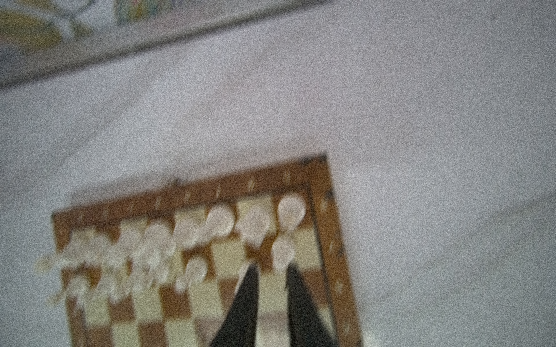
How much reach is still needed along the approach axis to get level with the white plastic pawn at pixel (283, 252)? Approximately 2.7 cm.
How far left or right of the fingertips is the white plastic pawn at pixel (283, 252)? 1.0 cm right.
